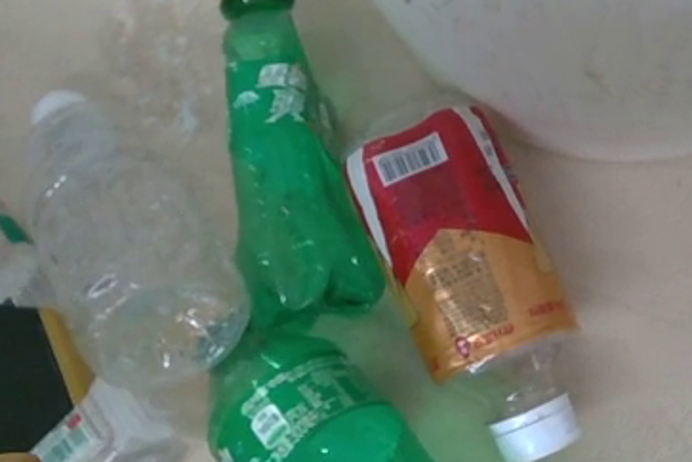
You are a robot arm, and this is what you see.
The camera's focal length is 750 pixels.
Q1. With the wrist camera held in place, toward which side should the white cap seen at (527, 438) be moved to centre it horizontally in the image?
A1. left

Q2. Please state how far the green bottle seen at (305, 256) has to travel left/right, up/down and forward/back, in directions relative to the camera, to get to the white cap seen at (527, 438). In millimeters, please.
A2. 77 mm to the right, then 62 mm down, then 6 mm back

Q3. Would the gripper, opening to 39 mm, be wide enough for the white cap seen at (527, 438)?
A3. yep

